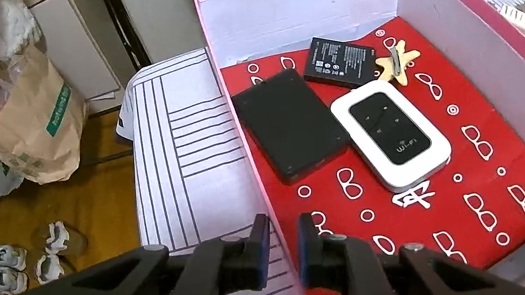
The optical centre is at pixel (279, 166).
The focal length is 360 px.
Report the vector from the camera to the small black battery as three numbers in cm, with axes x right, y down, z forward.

[5.8, -7.5, 32.9]

